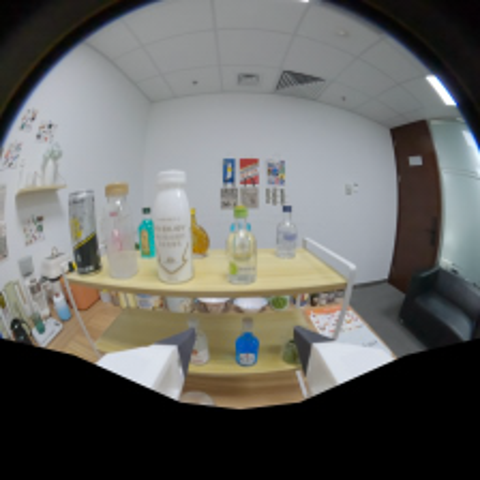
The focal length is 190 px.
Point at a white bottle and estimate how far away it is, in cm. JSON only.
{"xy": [172, 228], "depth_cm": 22.2}
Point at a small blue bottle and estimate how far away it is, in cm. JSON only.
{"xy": [247, 346], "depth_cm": 26.9}
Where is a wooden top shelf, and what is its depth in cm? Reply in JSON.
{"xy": [204, 281], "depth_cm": 24.6}
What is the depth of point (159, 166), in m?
1.881
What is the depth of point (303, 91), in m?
1.548
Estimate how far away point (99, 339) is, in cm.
28.3
